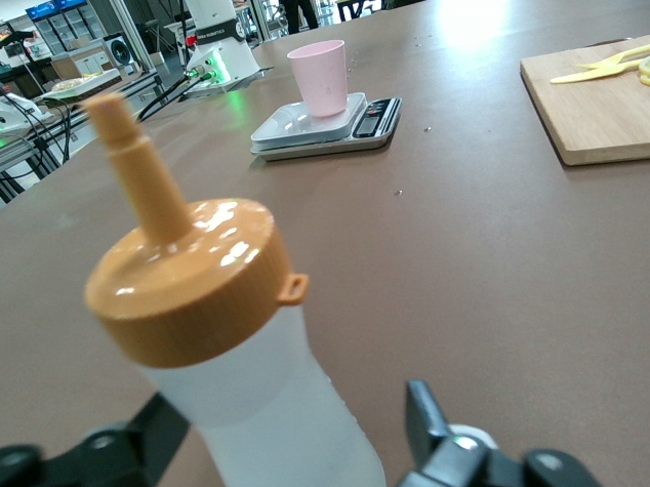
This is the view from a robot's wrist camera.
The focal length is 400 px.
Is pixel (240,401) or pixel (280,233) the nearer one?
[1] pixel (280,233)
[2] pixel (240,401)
[2]
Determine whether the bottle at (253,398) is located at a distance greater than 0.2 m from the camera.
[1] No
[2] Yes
[1]
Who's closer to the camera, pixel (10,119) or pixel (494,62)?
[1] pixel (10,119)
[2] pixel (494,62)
[2]
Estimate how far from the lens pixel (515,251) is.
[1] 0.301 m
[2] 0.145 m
[1]
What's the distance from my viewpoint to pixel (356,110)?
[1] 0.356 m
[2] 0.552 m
[2]
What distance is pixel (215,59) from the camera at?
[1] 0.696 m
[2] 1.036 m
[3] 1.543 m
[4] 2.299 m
[2]
